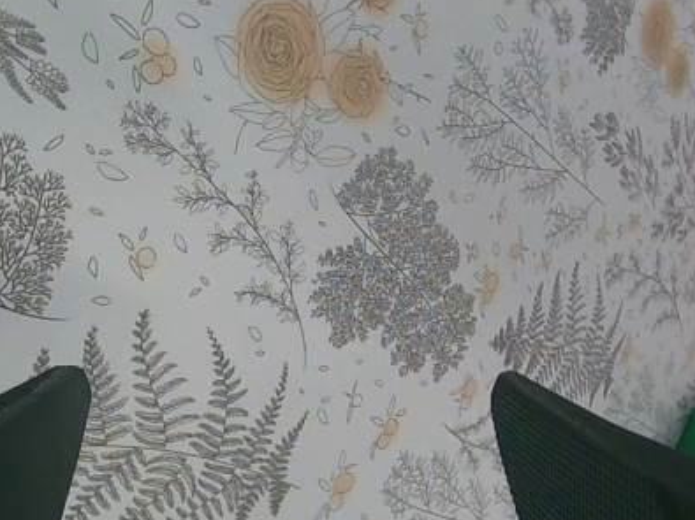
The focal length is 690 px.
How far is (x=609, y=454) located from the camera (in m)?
0.098

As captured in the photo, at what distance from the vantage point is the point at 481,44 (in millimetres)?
335

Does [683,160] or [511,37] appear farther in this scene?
[683,160]

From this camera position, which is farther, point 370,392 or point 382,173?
point 370,392

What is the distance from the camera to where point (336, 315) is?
303 millimetres

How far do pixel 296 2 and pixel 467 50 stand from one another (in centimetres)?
10.1

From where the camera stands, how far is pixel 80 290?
22.2 centimetres

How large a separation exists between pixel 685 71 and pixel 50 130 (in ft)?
1.384

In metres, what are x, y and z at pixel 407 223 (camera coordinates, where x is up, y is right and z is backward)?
(0.016, 0.027, -0.322)

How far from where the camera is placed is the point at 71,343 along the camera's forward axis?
22.3 cm

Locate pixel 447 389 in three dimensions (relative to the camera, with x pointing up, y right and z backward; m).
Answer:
(-0.069, 0.053, -0.367)

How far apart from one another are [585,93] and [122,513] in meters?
0.326

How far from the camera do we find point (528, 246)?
15.46 inches

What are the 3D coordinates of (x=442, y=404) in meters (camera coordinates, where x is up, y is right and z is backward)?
(-0.077, 0.050, -0.366)

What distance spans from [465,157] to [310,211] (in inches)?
3.83

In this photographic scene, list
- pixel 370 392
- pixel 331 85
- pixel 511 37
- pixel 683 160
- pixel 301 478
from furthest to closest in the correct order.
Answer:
1. pixel 683 160
2. pixel 511 37
3. pixel 370 392
4. pixel 301 478
5. pixel 331 85

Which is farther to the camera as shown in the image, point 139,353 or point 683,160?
point 683,160

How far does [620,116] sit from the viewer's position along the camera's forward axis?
1.419 ft

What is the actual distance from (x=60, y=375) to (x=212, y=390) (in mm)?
135

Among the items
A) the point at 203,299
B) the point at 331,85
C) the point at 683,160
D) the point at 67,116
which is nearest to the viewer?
the point at 67,116

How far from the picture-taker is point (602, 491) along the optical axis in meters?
0.098

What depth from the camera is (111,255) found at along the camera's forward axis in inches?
8.96

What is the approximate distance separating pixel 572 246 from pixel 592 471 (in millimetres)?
339
